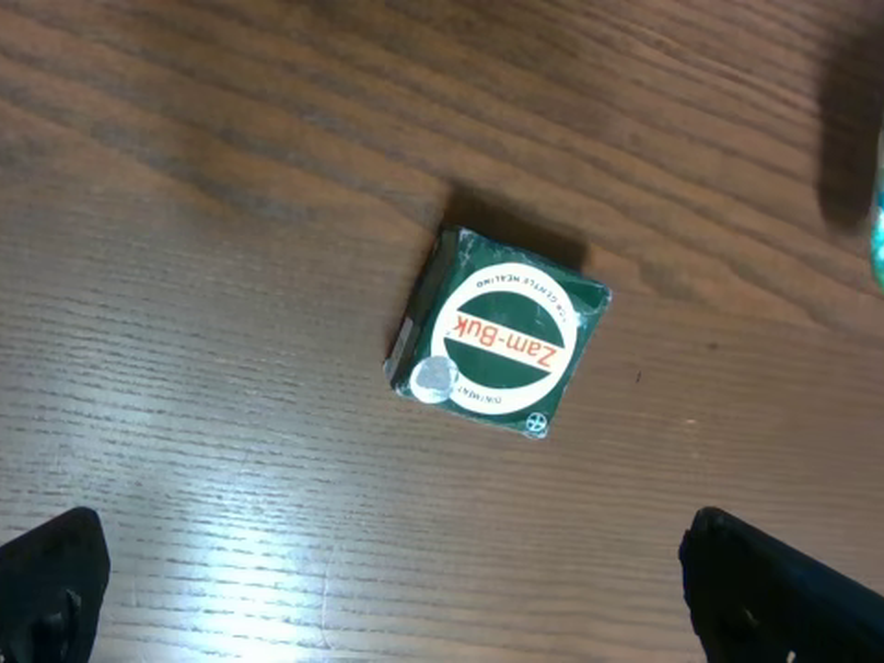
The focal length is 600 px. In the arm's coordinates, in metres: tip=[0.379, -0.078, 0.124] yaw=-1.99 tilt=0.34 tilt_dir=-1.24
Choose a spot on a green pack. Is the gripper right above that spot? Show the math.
Green pack: pixel (505, 310)
Spot straight below the gripper: (295, 345)
Error right in the image ≈ 0.070 m
Error up in the image ≈ 0.016 m
Image right, in the arm's axes = (cos(yaw), sin(yaw)) = (cos(-1.99), sin(-1.99)) = (-0.407, -0.913)
Image up, in the arm's axes = (-sin(yaw), cos(yaw)) = (0.913, -0.407)
Move = error right × image right + error up × image up = 0.070 × (-0.407, -0.913) + 0.016 × (0.913, -0.407) = (-0.014, -0.070) m
Goal = tip + move = (0.379, -0.078) + (-0.014, -0.070) = (0.365, -0.148) m
Distance to move = √((-0.014)² + (-0.070)²) = 0.071 m
Lined up (within 0.02 m)? 0.071 ≥ 0.02, so no
